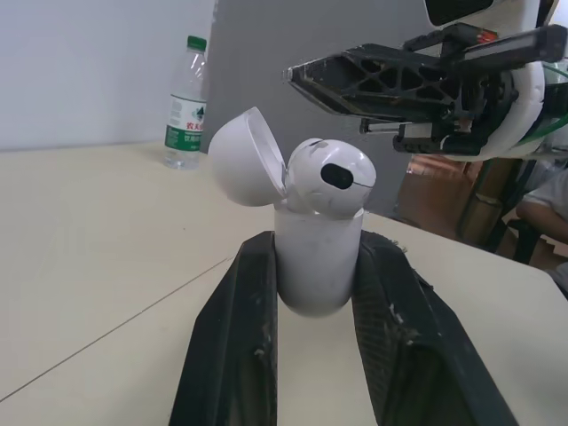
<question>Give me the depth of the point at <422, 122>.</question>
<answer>17.0 centimetres.</answer>
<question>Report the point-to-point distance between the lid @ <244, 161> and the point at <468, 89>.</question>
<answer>13.4 centimetres.</answer>
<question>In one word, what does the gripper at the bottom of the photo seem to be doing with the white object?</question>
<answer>Holding</answer>
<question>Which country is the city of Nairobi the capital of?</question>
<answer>Nairobi is the capital of Kenya.</answer>
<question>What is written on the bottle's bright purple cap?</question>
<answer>The bottle's cap is green, not purple, and no writing can be made out on it.</answer>
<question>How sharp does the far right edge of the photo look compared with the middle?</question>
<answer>Softer and blurrier</answer>
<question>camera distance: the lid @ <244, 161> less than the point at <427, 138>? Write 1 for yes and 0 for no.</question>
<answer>1</answer>
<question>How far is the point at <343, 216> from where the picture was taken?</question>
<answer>7.5 centimetres.</answer>
